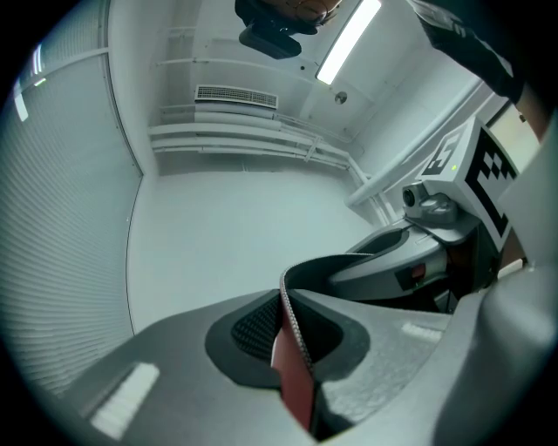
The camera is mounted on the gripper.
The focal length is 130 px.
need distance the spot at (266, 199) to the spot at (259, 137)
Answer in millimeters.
810 mm.
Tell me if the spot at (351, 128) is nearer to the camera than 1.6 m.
No.
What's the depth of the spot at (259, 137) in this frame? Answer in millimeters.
1476 mm.
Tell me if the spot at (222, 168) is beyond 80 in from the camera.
No.
